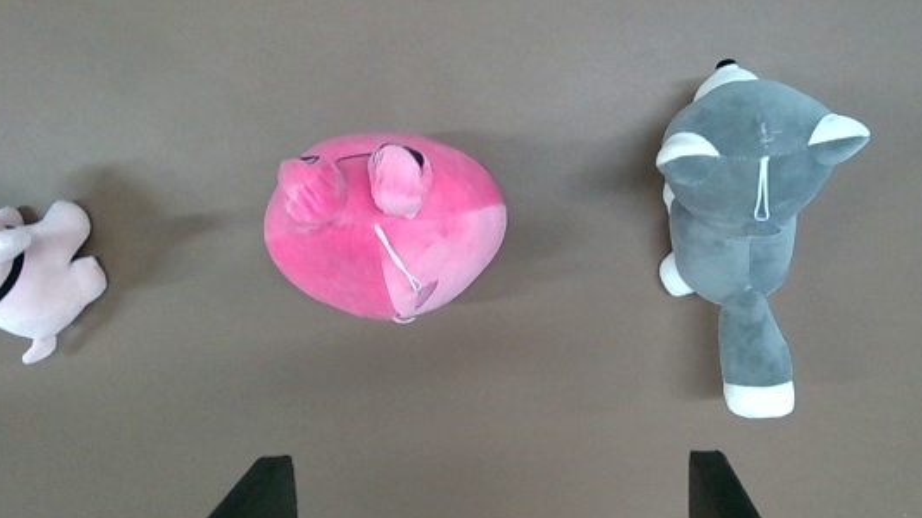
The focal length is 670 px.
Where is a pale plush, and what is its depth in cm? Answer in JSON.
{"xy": [33, 280], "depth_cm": 56.8}
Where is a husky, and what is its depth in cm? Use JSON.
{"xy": [750, 211], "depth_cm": 46.2}
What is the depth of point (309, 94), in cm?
60.6
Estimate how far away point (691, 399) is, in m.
0.622
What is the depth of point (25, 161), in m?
0.625
